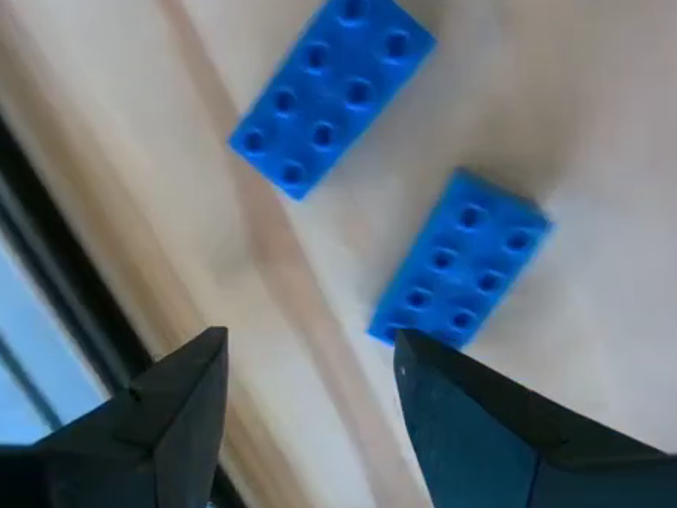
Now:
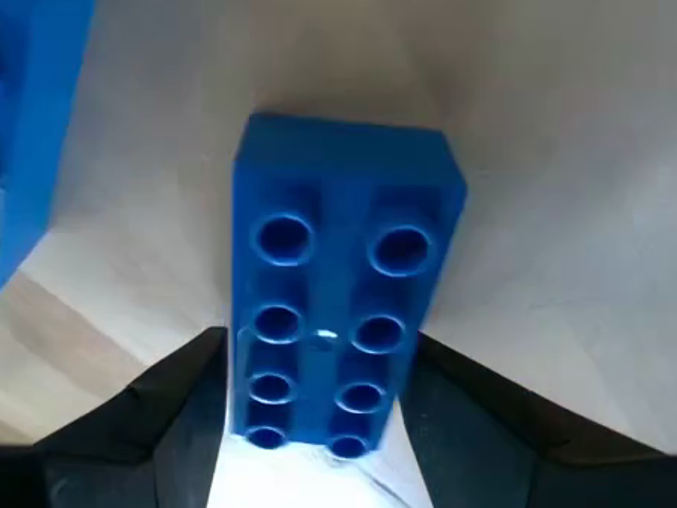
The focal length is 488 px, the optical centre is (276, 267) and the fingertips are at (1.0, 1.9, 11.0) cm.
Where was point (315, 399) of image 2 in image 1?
[436, 313]
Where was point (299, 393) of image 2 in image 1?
[430, 307]
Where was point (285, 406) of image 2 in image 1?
[418, 313]
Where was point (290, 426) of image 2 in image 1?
[413, 326]
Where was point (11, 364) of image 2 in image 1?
[231, 264]
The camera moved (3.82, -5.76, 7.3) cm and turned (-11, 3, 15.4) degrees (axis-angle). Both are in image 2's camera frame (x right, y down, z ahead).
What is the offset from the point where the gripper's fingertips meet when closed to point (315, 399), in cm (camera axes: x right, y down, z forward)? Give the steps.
In image 1: (436, 313)
Lens distortion: small
Without the rotation = (436, 313) rotated by (11, -3, -15.4) degrees = (403, 180)
Disparity in y = 180 − 399 = -219 px
Pixels from centre = 180 − 267 = -87 px
Depth = (focal length × move down − pixels from centre × move ahead) ÷ disparity = (488 × (-5.76) − (-87) × 7.3) ÷ (-219) = (-2810.88 − (-635.1)) ÷ (-219) = -2175.78 ÷ (-219) = 9.9 cm
Right of the camera = (x − centre x) × depth ÷ focal length = (315 − 276) × 9.9 ÷ 488 = 0.8 cm
Down from the camera = (y − centre y) × depth ÷ focal length = (399 − 267) × 9.9 ÷ 488 = 2.7 cm
Offset = (right, down, depth) − fingertips = (0.8, 2.7, 9.9) − (1.0, 1.9, 11.0) = (-0.2, 0.8, -1.1) cm
Is that point where the fingertips would close? yes
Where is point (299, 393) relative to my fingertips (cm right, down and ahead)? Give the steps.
In image 1: (430, 307)
Lens distortion: small
Without the rotation = (430, 307) rotated by (11, -3, -15.4) degrees = (397, 175)
Disparity in y = 175 − 393 = -218 px
Pixels from centre = 175 − 267 = -92 px
Depth = (focal length × move down − pixels from centre × move ahead) ÷ disparity = (488 × (-5.76) − (-92) × 7.3) ÷ (-218) = (-2810.88 − (-671.6)) ÷ (-218) = -2139.28 ÷ (-218) = 9.8 cm
Right of the camera = (x − centre x) × depth ÷ focal length = (299 − 276) × 9.8 ÷ 488 = 0.5 cm
Down from the camera = (y − centre y) × depth ÷ focal length = (393 − 267) × 9.8 ÷ 488 = 2.5 cm
Offset = (right, down, depth) − fingertips = (0.5, 2.5, 9.8) − (1.0, 1.9, 11.0) = (-0.5, 0.6, -1.2) cm
Is that point where the fingertips would close? yes
